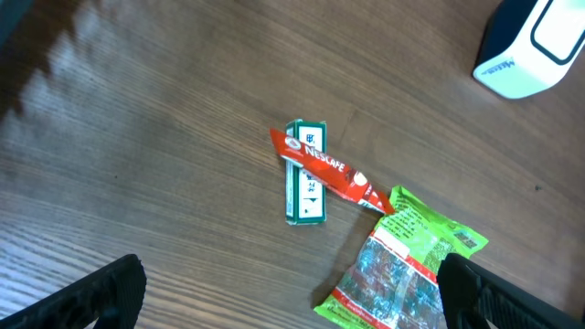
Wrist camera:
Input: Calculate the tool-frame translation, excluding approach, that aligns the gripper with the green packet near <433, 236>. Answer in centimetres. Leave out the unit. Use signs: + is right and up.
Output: (+15.3, -13.8)
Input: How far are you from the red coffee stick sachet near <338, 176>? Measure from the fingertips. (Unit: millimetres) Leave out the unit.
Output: 193
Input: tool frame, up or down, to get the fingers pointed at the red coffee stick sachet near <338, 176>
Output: down
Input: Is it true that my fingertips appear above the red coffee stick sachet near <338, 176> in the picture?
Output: no
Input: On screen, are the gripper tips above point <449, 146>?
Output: no
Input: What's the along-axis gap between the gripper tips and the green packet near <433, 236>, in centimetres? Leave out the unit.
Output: 18.4
